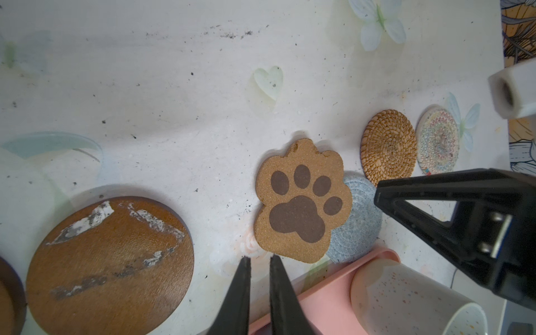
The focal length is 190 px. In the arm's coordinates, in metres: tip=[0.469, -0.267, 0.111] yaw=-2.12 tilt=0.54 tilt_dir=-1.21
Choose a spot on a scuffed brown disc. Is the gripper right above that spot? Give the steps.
Scuffed brown disc: at (110, 271)
Spot straight below the gripper: (228, 211)
Gap right in the picture ~ -0.093 m
Gap up in the picture ~ -0.031 m
Picture right, in the arm's axes = (cos(yaw), sin(yaw)) = (cos(-2.12), sin(-2.12)) = (-0.522, -0.853)
Picture up, in the arm's axes = (-sin(yaw), cos(yaw)) = (0.853, -0.522)
Move = gap right * picture right + gap up * picture up = -0.093 * (-0.522, -0.853) + (-0.031) * (0.853, -0.522) = (0.022, 0.096) m
Goal = tip + move = (0.469, -0.267) + (0.022, 0.096) = (0.491, -0.171) m
Distance to move = sqrt(0.022**2 + 0.096**2) = 0.098 m
Lined up (within 0.02 m)? 0.098 >= 0.02, so no
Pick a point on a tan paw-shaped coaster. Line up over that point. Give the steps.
Tan paw-shaped coaster: at (304, 194)
Spot straight below the gripper: (228, 211)
Gap right in the picture ~ 0.085 m
Gap up in the picture ~ 0.011 m
Picture right, in the arm's axes = (cos(yaw), sin(yaw)) = (cos(-2.12), sin(-2.12)) = (-0.522, -0.853)
Picture up, in the arm's axes = (-sin(yaw), cos(yaw)) = (0.853, -0.522)
Move = gap right * picture right + gap up * picture up = 0.085 * (-0.522, -0.853) + 0.011 * (0.853, -0.522) = (-0.035, -0.078) m
Goal = tip + move = (0.469, -0.267) + (-0.035, -0.078) = (0.434, -0.345) m
Distance to move = sqrt((-0.035)**2 + (-0.078)**2) = 0.085 m
Already lined up (within 0.02 m)? 0.085 >= 0.02, so no
